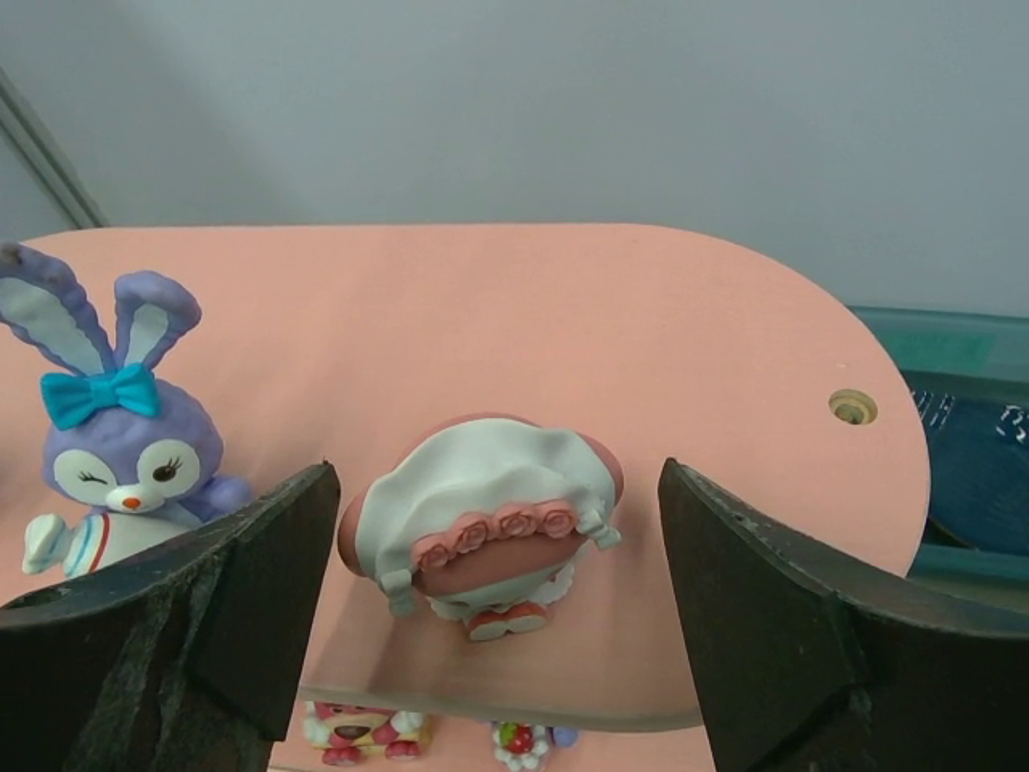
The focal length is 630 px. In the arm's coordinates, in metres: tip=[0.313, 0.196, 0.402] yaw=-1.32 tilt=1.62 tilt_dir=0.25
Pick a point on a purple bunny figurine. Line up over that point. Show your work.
Purple bunny figurine: at (134, 446)
Spot straight below the gripper: (509, 536)
Offset right in the picture ≈ -0.078 m
Offset up in the picture ≈ -0.003 m
Picture right, in the arm's axes = (cos(yaw), sin(yaw)) = (cos(-1.32), sin(-1.32)) = (0.248, -0.969)
Picture up, in the arm's axes = (-sin(yaw), cos(yaw)) = (0.969, 0.248)
Move = offset right * picture right + offset up * picture up = -0.078 * (0.248, -0.969) + (-0.003) * (0.969, 0.248) = (-0.022, 0.075) m
Target = tip + move = (0.313, 0.196) + (-0.022, 0.075) = (0.291, 0.271) m
Length of the move = sqrt((-0.022)^2 + 0.075^2) = 0.078 m
Lined up already (within 0.02 m)? 0.078 >= 0.02, so no
